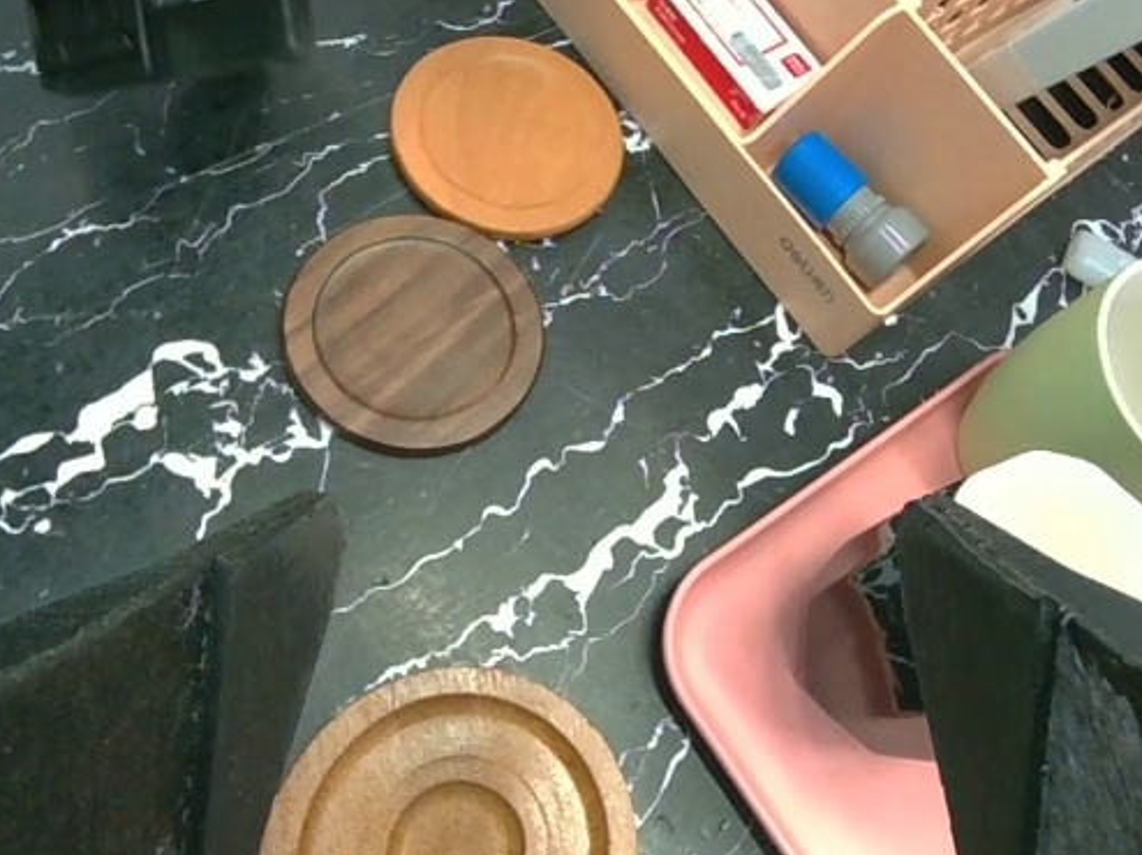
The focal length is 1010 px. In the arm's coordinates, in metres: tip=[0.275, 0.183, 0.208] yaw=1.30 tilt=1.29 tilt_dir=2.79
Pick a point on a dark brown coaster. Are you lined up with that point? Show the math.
Dark brown coaster: at (408, 310)
Going straight down, the gripper lands at: (477, 678)
Gap right in the image ≈ -0.031 m
Gap up in the image ≈ 0.124 m
Image right, in the arm's axes = (cos(yaw), sin(yaw)) = (cos(1.30), sin(1.30)) = (0.267, 0.964)
Image up, in the arm's axes = (-sin(yaw), cos(yaw)) = (-0.964, 0.267)
Move = gap right · image right + gap up · image up = -0.031 · (0.267, 0.964) + 0.124 · (-0.964, 0.267) = (-0.128, 0.003) m
Goal = tip + move = (0.275, 0.183) + (-0.128, 0.003) = (0.147, 0.186) m
Length of the move = √((-0.128)² + 0.003²) = 0.128 m
Lined up (within 0.02 m)? 0.128 ≥ 0.02, so no
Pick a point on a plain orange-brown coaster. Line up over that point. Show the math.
Plain orange-brown coaster: at (502, 114)
Going straight down, the gripper lands at: (477, 678)
Gap right in the image ≈ -0.003 m
Gap up in the image ≈ 0.213 m
Image right, in the arm's axes = (cos(yaw), sin(yaw)) = (cos(1.30), sin(1.30)) = (0.267, 0.964)
Image up, in the arm's axes = (-sin(yaw), cos(yaw)) = (-0.964, 0.267)
Move = gap right · image right + gap up · image up = -0.003 · (0.267, 0.964) + 0.213 · (-0.964, 0.267) = (-0.206, 0.054) m
Goal = tip + move = (0.275, 0.183) + (-0.206, 0.054) = (0.069, 0.237) m
Length of the move = √((-0.206)² + 0.054²) = 0.213 m
Lined up before the move (within 0.02 m)? 0.213 ≥ 0.02, so no
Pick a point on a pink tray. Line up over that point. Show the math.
Pink tray: at (775, 662)
Going straight down, the gripper lands at: (477, 678)
Gap right in the image ≈ 0.102 m
Gap up in the image ≈ 0.009 m
Image right, in the arm's axes = (cos(yaw), sin(yaw)) = (cos(1.30), sin(1.30)) = (0.267, 0.964)
Image up, in the arm's axes = (-sin(yaw), cos(yaw)) = (-0.964, 0.267)
Move = gap right · image right + gap up · image up = 0.102 · (0.267, 0.964) + 0.009 · (-0.964, 0.267) = (0.019, 0.101) m
Goal = tip + move = (0.275, 0.183) + (0.019, 0.101) = (0.294, 0.284) m
Length of the move = √(0.019² + 0.101²) = 0.103 m
Lined up before the move (within 0.02 m)? 0.103 ≥ 0.02, so no
